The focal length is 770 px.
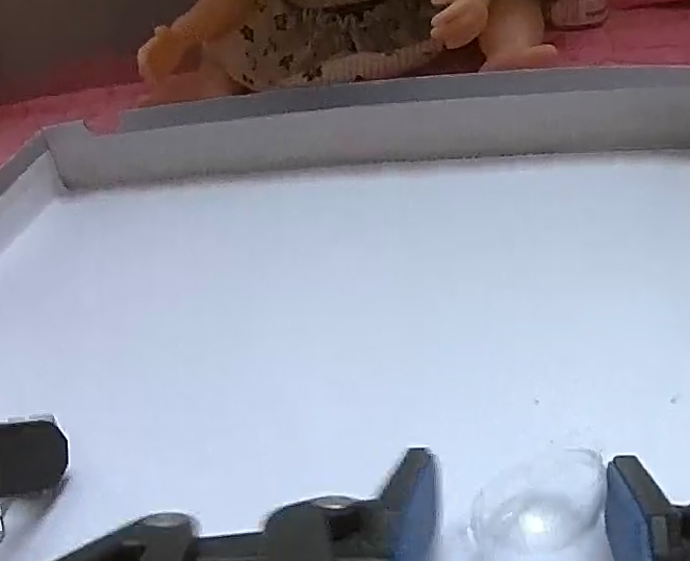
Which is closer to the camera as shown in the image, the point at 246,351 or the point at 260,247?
the point at 246,351

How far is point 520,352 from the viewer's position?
0.212 m

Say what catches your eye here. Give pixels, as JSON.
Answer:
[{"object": "slippery clear dome", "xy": [539, 512]}]

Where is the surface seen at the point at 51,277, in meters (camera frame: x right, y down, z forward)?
(-0.123, -0.001, 0.306)

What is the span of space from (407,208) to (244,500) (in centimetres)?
12.7

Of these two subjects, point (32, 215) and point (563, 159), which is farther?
point (32, 215)

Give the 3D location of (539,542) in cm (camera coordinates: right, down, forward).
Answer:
(4.2, 6.0, 16.5)

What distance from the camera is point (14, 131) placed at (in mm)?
471

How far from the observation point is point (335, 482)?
0.637ft

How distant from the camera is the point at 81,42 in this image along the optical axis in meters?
0.494

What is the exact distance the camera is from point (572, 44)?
0.372m

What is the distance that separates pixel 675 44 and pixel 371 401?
10.08 inches

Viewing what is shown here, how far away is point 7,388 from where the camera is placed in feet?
0.845

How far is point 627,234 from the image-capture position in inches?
9.38

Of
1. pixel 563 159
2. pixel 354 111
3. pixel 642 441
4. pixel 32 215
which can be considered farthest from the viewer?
pixel 32 215

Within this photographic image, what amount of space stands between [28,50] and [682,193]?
0.450 metres

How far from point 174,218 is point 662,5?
28.7cm

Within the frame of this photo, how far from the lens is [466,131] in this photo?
292 millimetres
